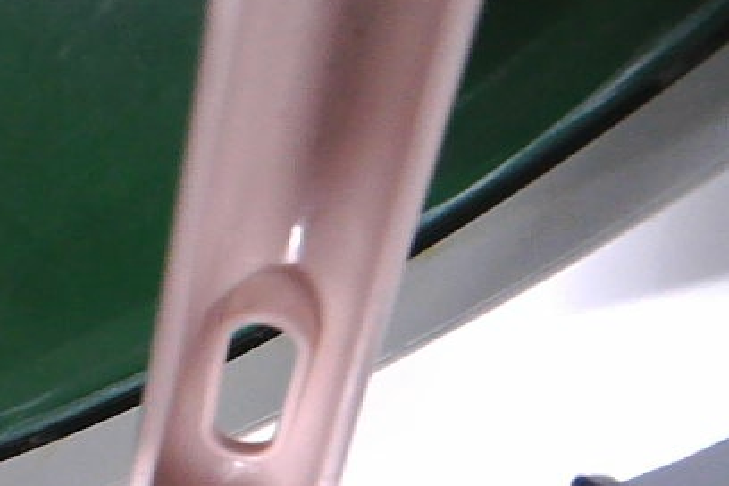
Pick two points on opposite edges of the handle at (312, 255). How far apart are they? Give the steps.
Physical size ~ 3.1 cm
Edges: (178, 218), (398, 280)
Size in pixels = sqrt((398 - 178)**2 + (280 - 218)**2) = 229 px
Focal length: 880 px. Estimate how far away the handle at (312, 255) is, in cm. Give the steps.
Depth = focal length * physical size / size in pixels = 880 * 3.1 / 229 = 11.9 cm
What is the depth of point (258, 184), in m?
0.122
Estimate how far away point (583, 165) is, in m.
0.173
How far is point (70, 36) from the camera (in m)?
0.188
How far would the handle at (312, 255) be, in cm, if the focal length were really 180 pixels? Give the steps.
Depth = focal length * physical size / size in pixels = 180 * 3.1 / 229 = 2.4 cm
